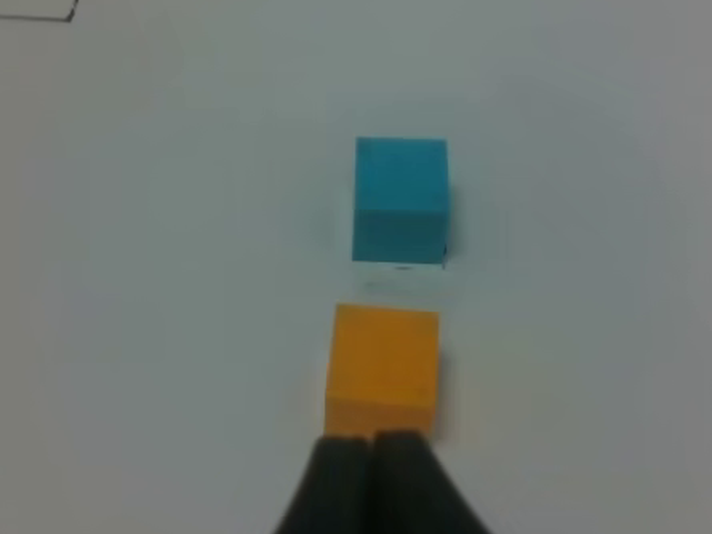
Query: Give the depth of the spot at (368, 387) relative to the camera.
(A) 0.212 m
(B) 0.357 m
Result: B
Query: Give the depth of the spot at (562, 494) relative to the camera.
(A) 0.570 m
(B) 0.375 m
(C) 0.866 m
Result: B
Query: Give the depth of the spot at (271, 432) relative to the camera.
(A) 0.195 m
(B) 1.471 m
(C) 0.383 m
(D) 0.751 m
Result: C
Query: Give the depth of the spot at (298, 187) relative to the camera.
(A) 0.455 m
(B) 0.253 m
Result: A
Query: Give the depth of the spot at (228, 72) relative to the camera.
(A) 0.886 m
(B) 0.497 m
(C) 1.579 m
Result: B
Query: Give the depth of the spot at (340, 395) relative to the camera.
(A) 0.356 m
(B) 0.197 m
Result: A
